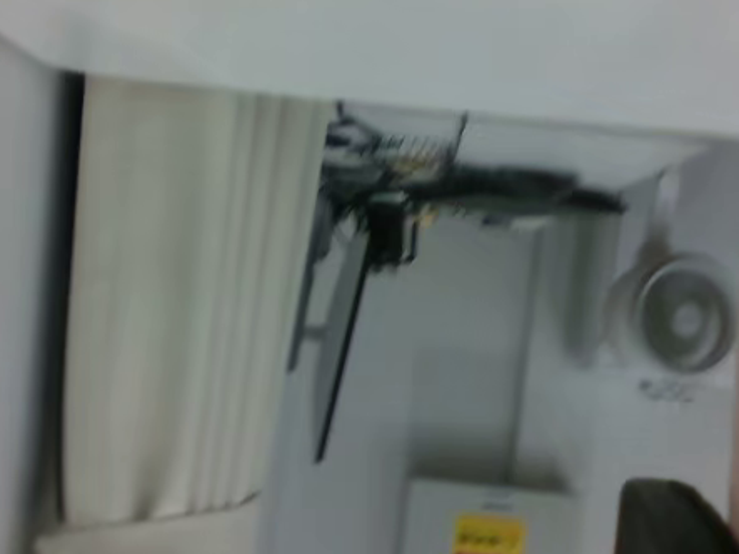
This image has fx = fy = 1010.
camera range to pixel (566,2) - 44.4 centimetres
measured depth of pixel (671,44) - 49.3 centimetres
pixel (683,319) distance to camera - 263.8 centimetres
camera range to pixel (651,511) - 11.6 centimetres
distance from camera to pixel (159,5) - 51.0 centimetres
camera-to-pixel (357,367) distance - 315.2 centimetres
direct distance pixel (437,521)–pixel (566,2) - 285.6 centimetres
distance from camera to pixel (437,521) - 315.9 centimetres
